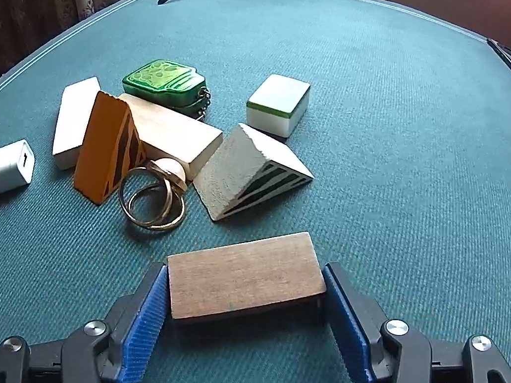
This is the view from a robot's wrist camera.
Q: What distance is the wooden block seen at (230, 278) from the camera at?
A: 11.3 centimetres
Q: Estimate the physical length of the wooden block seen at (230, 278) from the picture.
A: 5.9 centimetres
